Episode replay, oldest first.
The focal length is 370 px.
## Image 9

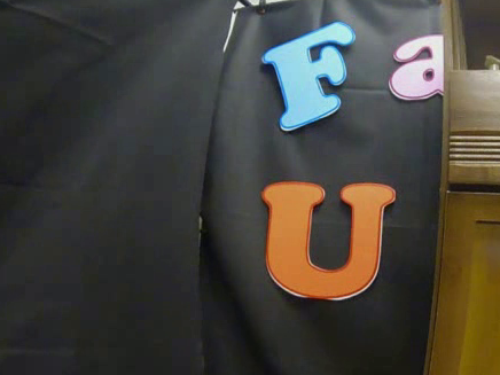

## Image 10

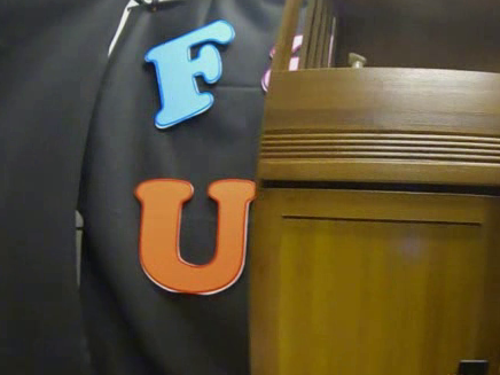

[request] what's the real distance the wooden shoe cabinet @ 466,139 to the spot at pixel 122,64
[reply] About 88.3 centimetres.
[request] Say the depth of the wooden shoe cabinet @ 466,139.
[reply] About 30.3 centimetres.
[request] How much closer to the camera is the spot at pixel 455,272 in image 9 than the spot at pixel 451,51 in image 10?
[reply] 41.8 centimetres.
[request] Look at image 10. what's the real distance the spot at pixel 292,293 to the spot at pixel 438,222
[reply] About 16.1 centimetres.
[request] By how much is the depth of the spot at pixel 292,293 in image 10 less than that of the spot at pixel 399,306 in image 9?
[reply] 31.9 centimetres.
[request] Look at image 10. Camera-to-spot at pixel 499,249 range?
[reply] About 27.8 centimetres.
